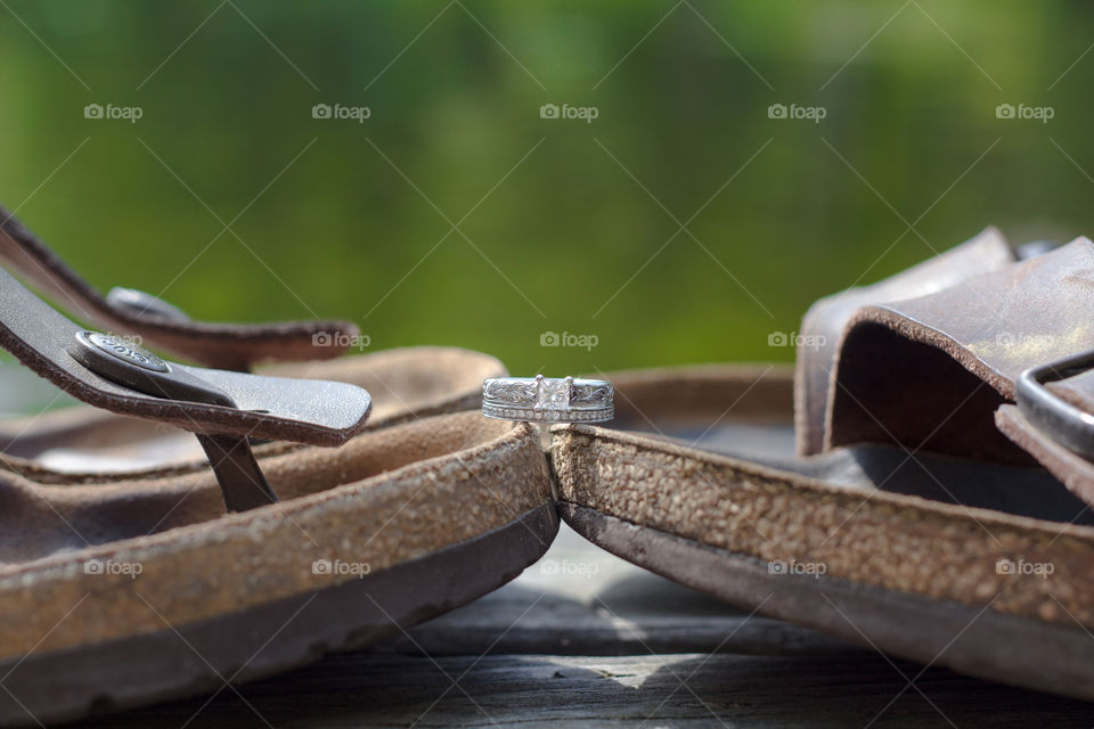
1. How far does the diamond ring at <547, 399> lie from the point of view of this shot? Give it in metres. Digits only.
0.205
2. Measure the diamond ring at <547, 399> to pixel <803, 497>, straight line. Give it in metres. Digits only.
0.047
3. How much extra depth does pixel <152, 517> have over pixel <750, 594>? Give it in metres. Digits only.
0.072
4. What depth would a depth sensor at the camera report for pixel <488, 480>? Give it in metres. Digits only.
0.189
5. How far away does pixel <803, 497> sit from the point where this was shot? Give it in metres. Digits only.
0.174
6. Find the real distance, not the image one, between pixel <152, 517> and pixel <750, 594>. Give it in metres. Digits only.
0.123
